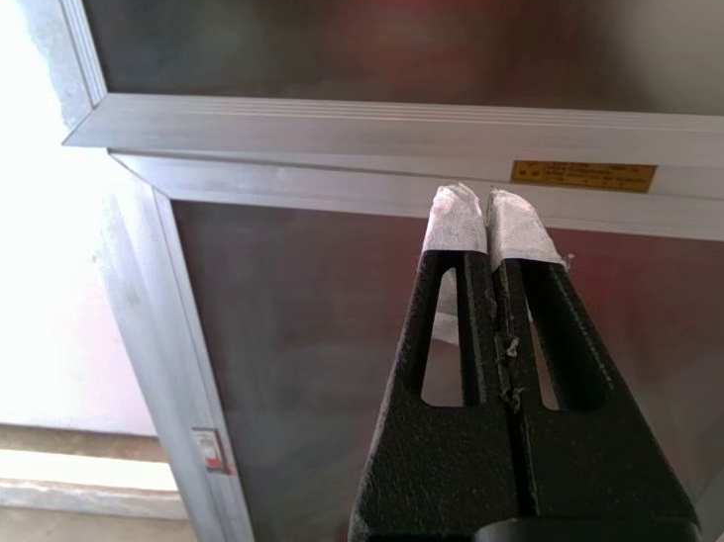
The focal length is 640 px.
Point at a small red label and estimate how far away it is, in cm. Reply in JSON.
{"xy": [210, 448], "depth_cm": 65.0}
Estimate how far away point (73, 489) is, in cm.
108.6
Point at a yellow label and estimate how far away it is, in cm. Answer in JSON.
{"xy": [582, 175], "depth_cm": 40.0}
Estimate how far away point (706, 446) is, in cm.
59.8
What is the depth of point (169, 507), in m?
1.110
